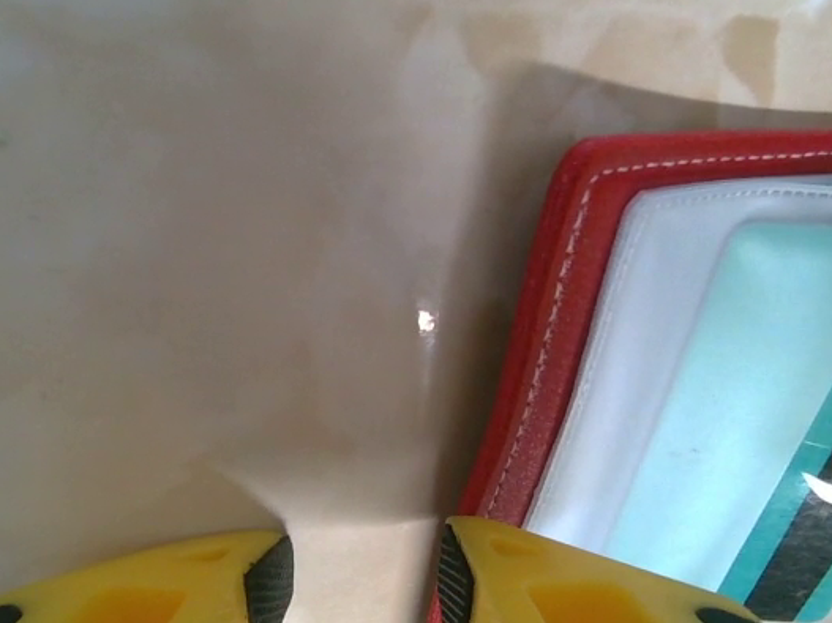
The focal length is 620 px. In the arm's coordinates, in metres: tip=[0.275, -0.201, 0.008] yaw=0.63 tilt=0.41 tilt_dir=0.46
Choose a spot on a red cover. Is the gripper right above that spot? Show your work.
Red cover: pixel (595, 180)
Going straight down, the gripper lands at: (358, 542)
Gap right in the picture: about 0.025 m
Gap up in the picture: about 0.056 m
Picture right, in the arm's axes = (cos(yaw), sin(yaw)) = (cos(0.63), sin(0.63)) = (0.808, 0.589)
Picture up, in the arm's axes = (-sin(yaw), cos(yaw)) = (-0.589, 0.808)
Move = gap right * picture right + gap up * picture up = 0.025 * (0.808, 0.589) + 0.056 * (-0.589, 0.808) = (-0.013, 0.060) m
Goal = tip + move = (0.275, -0.201) + (-0.013, 0.060) = (0.262, -0.141) m
Length of the move = sqrt((-0.013)^2 + 0.060^2) = 0.061 m
Lined up (within 0.02 m)? 0.061 >= 0.02, so no
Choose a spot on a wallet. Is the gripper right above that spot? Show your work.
Wallet: pixel (676, 429)
Going straight down, the gripper lands at: (358, 542)
Gap right in the picture: about 0.048 m
Gap up in the picture: about 0.015 m
Picture right, in the arm's axes = (cos(yaw), sin(yaw)) = (cos(0.63), sin(0.63)) = (0.808, 0.589)
Picture up, in the arm's axes = (-sin(yaw), cos(yaw)) = (-0.589, 0.808)
Move = gap right * picture right + gap up * picture up = 0.048 * (0.808, 0.589) + 0.015 * (-0.589, 0.808) = (0.030, 0.040) m
Goal = tip + move = (0.275, -0.201) + (0.030, 0.040) = (0.305, -0.161) m
Length of the move = sqrt(0.030^2 + 0.040^2) = 0.050 m
Lined up (within 0.02 m)? 0.050 >= 0.02, so no
